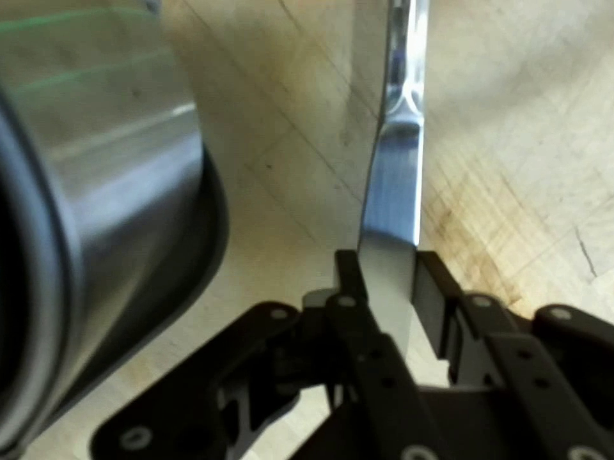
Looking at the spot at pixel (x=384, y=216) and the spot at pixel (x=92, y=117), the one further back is the spot at pixel (x=384, y=216).
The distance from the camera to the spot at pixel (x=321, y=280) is 18.7 centimeters.
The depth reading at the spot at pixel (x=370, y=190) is 16.2 centimeters.
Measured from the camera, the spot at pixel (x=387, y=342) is 10.2 centimeters away.
